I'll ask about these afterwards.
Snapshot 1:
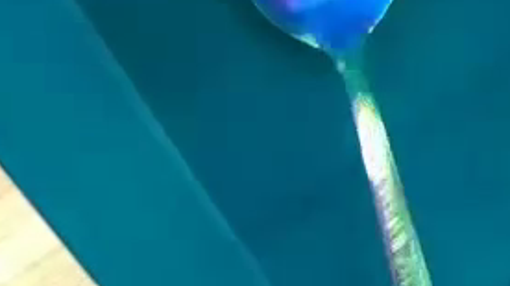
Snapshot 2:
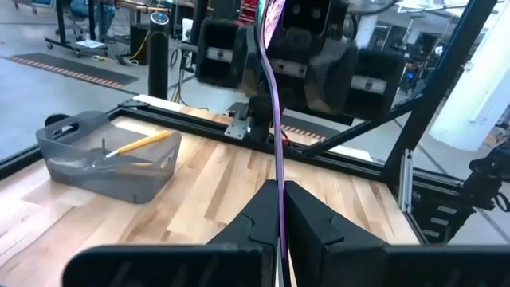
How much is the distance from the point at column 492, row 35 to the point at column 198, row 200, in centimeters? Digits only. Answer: 407.2
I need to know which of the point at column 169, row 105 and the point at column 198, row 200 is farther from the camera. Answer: point at column 169, row 105
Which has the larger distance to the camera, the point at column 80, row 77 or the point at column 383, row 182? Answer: point at column 80, row 77
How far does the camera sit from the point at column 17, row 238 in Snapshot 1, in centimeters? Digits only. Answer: 17.6
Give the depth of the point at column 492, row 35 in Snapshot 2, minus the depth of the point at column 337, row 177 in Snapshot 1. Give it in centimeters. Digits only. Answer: 283.3
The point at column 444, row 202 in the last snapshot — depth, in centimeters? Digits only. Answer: 66.2
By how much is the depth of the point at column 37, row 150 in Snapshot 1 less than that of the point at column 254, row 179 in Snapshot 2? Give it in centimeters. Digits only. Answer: 44.2
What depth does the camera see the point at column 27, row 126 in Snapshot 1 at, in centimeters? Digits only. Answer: 11.6
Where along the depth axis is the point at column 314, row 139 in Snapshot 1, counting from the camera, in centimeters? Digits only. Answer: 16.8
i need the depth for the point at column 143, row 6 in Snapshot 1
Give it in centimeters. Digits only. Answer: 16.1
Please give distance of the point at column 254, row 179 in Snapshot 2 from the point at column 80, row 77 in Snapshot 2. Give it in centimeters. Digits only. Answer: 344.1
